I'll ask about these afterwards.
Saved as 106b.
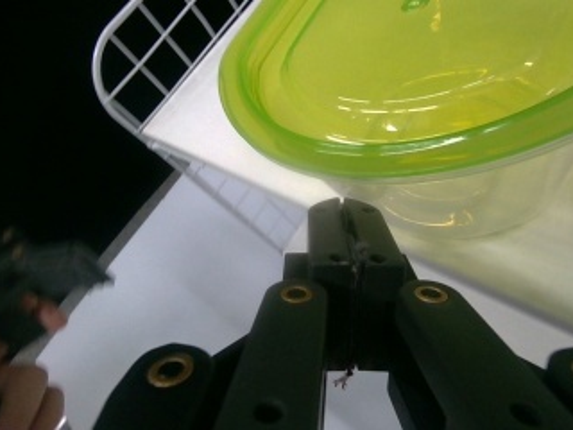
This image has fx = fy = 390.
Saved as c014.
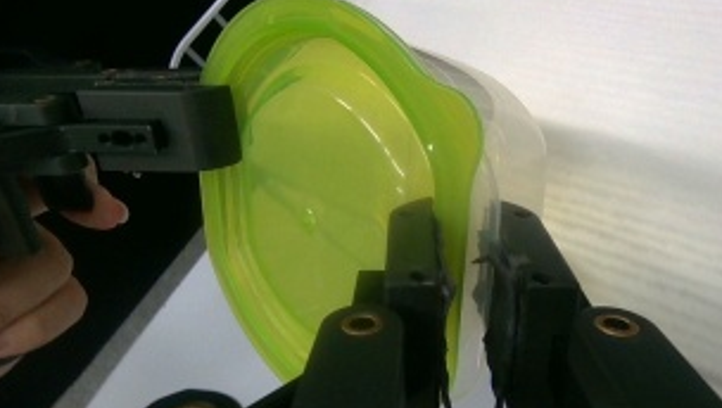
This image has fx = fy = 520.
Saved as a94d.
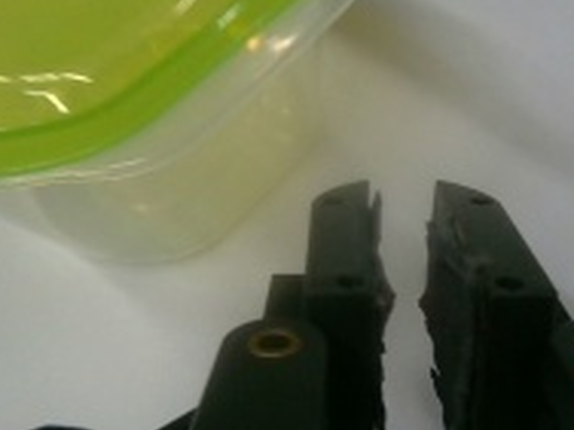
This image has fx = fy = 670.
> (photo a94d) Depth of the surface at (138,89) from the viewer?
I'd estimate 92 millimeters.
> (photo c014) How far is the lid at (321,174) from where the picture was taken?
About 152 millimeters.
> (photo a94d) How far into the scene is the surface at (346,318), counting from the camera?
Depth: 78 millimeters.
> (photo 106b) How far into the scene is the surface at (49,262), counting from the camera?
Roughly 179 millimeters from the viewpoint.
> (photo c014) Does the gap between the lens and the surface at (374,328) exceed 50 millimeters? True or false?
true
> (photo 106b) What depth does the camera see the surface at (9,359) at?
Roughly 211 millimeters from the viewpoint.
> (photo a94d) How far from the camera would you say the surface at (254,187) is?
Maybe 154 millimeters.
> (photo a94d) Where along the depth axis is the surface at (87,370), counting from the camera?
141 millimeters or so.
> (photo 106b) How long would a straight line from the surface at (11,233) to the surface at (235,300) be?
Somewhere around 223 millimeters.
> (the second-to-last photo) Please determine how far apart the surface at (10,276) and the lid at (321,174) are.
roughly 118 millimeters
